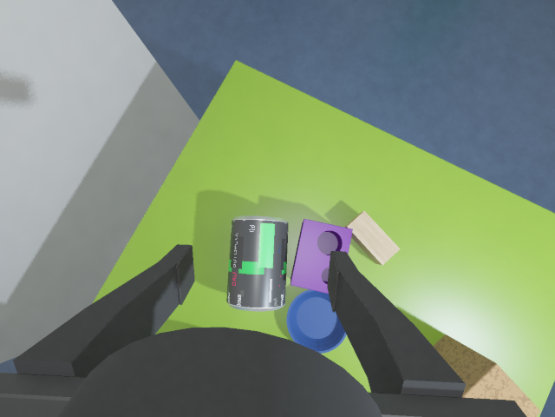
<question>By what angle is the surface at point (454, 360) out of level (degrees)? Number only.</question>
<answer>90</answer>
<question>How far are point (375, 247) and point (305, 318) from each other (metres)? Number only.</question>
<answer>0.134</answer>
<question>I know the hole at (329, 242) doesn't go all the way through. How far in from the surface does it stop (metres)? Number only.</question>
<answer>0.033</answer>
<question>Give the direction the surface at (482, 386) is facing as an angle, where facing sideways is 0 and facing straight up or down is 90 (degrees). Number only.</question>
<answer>89</answer>
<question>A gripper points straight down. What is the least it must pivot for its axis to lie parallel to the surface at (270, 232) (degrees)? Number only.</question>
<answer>62</answer>
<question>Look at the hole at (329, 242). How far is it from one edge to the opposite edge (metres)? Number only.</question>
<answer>0.030</answer>
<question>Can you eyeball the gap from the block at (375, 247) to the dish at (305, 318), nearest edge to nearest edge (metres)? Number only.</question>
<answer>0.069</answer>
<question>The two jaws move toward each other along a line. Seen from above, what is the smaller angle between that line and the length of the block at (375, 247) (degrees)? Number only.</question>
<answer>46</answer>
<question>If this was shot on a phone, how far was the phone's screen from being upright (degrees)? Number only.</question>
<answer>82</answer>
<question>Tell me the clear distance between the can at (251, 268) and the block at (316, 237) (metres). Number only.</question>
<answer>0.005</answer>
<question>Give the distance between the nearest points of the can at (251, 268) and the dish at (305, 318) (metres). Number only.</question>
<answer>0.011</answer>
